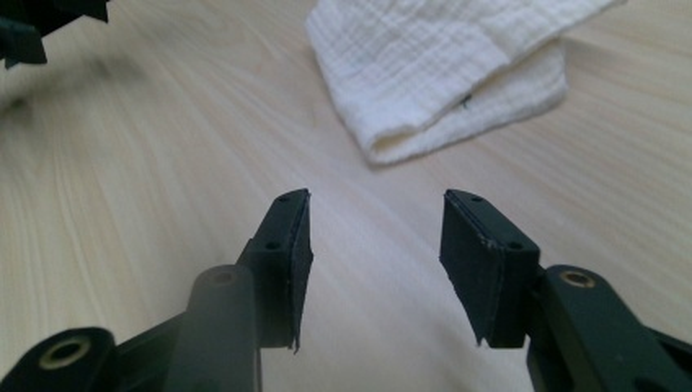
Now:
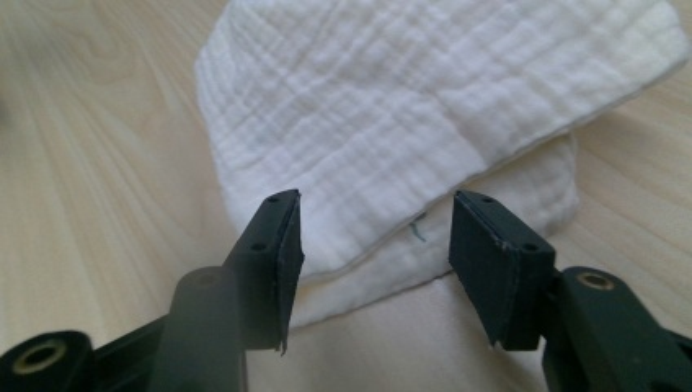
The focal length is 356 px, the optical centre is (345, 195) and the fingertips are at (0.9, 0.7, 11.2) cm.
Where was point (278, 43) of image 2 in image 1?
out of view
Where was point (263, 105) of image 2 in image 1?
[363, 37]
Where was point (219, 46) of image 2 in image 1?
[327, 6]
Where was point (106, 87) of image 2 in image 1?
[223, 49]
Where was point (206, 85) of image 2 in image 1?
[318, 31]
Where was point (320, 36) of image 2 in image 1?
out of view
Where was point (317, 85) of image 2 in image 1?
[401, 21]
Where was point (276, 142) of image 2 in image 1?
[371, 61]
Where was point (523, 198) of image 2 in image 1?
[532, 84]
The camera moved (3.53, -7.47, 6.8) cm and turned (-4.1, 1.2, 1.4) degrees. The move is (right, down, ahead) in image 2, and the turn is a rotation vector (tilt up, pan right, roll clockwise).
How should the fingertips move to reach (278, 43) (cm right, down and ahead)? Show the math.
Match in image 1: out of view, so can't triangulate
Depth by eye ≈ 13.1 cm
Right of the camera = (x - centre x) * depth / focal length = (278 - 345) * 13.1 / 356 = -2.5 cm
Down from the camera = (y - centre y) * depth / focal length = (43 - 195) * 13.1 / 356 = -5.6 cm
From the fingertips = (right, down, depth) - fingertips = (-2.5, -5.6, 13.1) - (0.9, 0.7, 11.2) = (-3.4, -6.3, 1.9) cm
If I closed now, would that point be between the fingertips? no
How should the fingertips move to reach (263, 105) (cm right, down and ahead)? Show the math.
Match in image 1: (363, 37)
Lens distortion: small
With the camera's turn undone = (363, 37) rotated by (4.1, -1.2, -1.4) degrees = (352, 5)
Parallax in y = 5 - 105 = -100 px
Pixels from centre = 5 - 195 = -190 px
Depth = (focal length * move down - pixels from centre * move ahead) / parallax = (356 * (-7.47) - (-190) * 6.8) / (-100) = (-2659.32 - (-1292)) / (-100) = -1367.32 / (-100) = 13.7 cm
Right of the camera = (x - centre x) * depth / focal length = (263 - 345) * 13.7 / 356 = -3.2 cm
Down from the camera = (y - centre y) * depth / focal length = (105 - 195) * 13.7 / 356 = -3.5 cm
From the fingertips = (right, down, depth) - fingertips = (-3.2, -3.5, 13.7) - (0.9, 0.7, 11.2) = (-4.1, -4.2, 2.5) cm
If I closed now, would that point be between the fingertips? no
